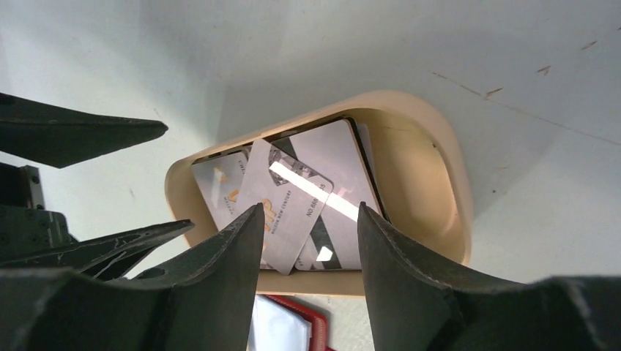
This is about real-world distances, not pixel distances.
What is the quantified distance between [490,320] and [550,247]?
5.78 inches

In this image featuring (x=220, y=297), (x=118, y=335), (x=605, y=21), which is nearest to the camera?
(x=118, y=335)

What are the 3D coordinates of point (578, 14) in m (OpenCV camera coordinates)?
(0.101, -0.062, 0.120)

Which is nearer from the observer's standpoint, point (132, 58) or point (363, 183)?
point (363, 183)

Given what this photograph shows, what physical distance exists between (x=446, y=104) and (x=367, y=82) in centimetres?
4.1

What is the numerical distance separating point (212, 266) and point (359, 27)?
0.134 m

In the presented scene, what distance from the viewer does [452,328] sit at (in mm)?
54

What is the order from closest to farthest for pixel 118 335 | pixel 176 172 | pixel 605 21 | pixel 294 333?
1. pixel 118 335
2. pixel 605 21
3. pixel 176 172
4. pixel 294 333

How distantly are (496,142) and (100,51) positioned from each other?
296 millimetres

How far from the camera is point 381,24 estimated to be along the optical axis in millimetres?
153

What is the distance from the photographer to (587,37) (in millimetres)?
121

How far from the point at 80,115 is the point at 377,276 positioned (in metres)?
0.183

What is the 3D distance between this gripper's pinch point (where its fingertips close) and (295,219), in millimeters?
44

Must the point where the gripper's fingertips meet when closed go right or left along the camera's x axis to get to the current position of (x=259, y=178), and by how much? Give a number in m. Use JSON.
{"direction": "left", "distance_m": 0.031}

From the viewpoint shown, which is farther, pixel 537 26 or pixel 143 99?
pixel 143 99

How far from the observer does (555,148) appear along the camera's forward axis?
0.459ft

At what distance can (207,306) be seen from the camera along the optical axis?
0.067m

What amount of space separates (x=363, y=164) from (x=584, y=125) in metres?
0.095

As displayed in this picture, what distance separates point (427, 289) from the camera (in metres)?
0.059

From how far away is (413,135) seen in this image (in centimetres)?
15.8

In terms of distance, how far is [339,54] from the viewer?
168mm

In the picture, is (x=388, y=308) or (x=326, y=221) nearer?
(x=388, y=308)

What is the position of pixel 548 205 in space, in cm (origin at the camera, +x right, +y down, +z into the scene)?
(11.3, 1.5, 15.0)

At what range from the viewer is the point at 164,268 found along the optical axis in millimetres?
77

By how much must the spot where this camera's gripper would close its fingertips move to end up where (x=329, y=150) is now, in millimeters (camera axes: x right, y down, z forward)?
(10, -30, 13)

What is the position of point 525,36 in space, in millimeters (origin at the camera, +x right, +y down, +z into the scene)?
(88, -58, 129)

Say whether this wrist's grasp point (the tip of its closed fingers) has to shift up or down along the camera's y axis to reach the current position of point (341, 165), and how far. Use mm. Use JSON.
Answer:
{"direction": "up", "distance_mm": 22}
